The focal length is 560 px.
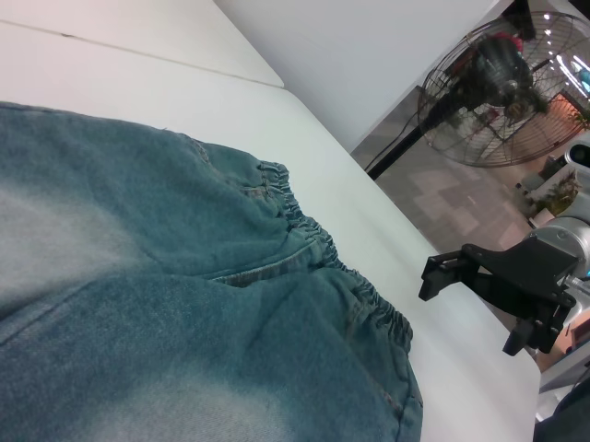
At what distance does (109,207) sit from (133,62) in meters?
0.264

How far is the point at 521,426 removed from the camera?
612mm

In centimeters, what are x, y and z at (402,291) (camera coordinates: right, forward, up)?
(13.2, 65.3, -7.9)

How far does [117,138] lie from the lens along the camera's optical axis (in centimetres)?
43.0

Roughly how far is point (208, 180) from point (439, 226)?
264.4 centimetres

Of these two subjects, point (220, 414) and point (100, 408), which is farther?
point (220, 414)

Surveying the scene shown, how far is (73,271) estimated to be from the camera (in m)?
0.318

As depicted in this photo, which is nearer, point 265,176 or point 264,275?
point 264,275

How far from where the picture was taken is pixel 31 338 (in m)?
0.240

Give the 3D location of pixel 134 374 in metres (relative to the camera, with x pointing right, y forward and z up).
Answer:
(-0.077, 0.282, -0.075)

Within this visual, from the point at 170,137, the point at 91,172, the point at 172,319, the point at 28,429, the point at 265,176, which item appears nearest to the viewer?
the point at 28,429

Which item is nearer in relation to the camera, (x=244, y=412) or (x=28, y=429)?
(x=28, y=429)

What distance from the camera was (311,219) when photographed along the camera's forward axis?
1.794 ft

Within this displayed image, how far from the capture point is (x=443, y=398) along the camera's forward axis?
0.534m

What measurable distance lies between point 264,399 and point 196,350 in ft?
0.192

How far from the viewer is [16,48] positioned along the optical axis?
45.2 centimetres

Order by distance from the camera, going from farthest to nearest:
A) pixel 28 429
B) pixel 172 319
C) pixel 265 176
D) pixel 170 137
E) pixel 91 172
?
pixel 265 176, pixel 170 137, pixel 91 172, pixel 172 319, pixel 28 429

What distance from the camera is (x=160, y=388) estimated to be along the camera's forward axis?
0.298 metres

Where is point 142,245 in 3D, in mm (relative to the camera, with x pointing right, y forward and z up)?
(-96, 371, -14)

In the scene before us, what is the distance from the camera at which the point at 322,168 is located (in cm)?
77.0

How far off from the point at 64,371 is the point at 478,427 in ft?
1.399

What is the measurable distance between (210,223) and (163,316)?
0.157m

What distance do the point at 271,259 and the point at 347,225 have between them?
0.258 m
